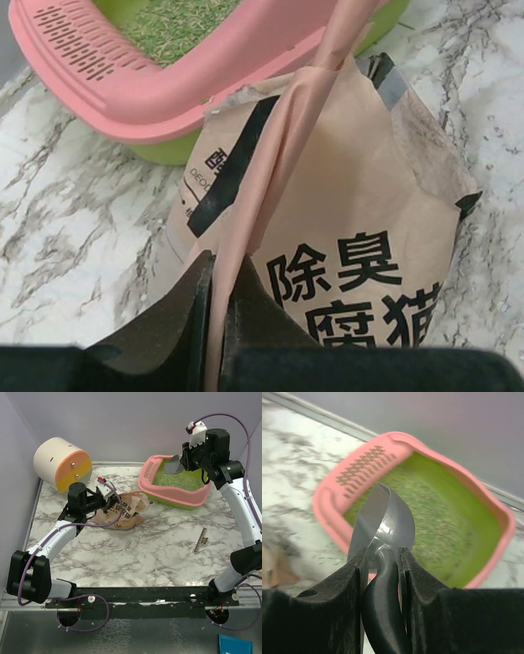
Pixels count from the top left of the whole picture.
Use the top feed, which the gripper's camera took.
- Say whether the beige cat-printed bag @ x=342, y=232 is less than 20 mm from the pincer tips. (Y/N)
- N
